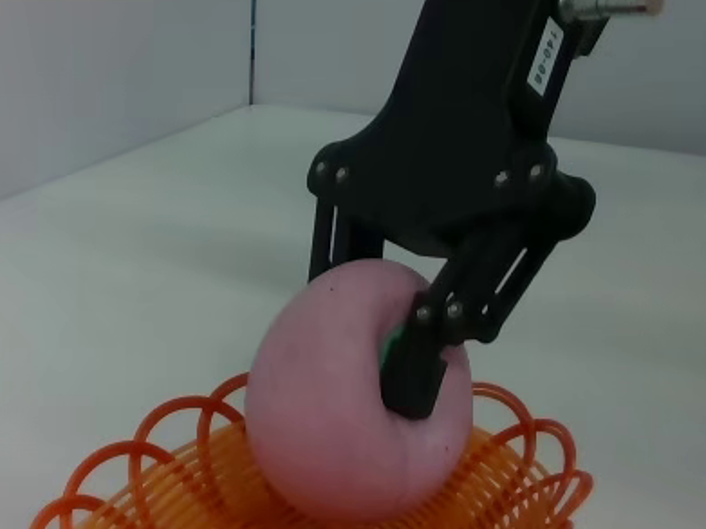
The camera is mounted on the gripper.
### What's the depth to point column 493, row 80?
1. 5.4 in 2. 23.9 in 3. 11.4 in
3

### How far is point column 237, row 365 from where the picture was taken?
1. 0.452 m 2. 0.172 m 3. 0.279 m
1

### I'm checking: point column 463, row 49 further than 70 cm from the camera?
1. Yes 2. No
2

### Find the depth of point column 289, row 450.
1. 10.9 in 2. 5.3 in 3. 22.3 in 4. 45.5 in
1

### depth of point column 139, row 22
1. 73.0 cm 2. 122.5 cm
1

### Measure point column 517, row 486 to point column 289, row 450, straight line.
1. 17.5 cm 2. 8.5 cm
2

